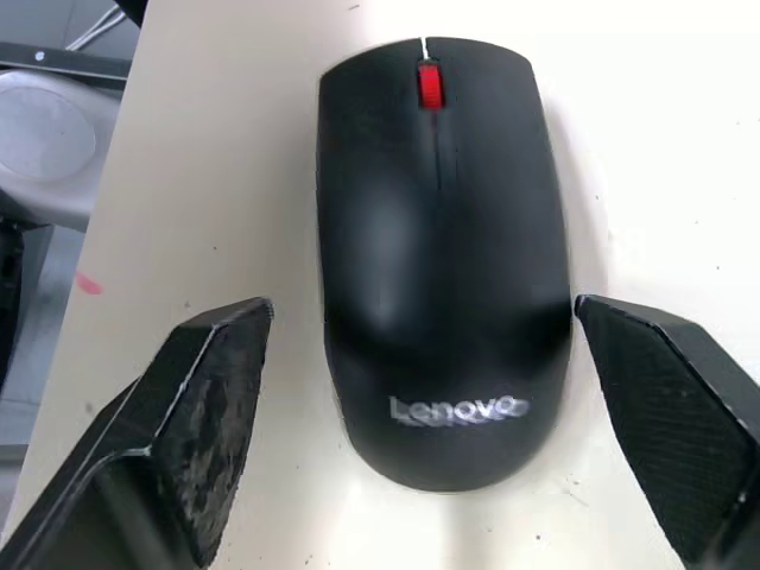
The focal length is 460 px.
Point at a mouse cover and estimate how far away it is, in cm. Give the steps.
Position in the image: (442, 255)
Edges: (431, 38), (457, 490)
Size in pixels = √((457 − 431)² + (490 − 38)²) = 453 px
Real size ≈ 11.0 cm
Distance from the camera = focal length × real size / size in pixels = 460 × 11.0 / 453 = 11.2 cm
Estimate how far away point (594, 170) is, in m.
0.13
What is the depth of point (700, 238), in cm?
12.2
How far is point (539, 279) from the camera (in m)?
0.10
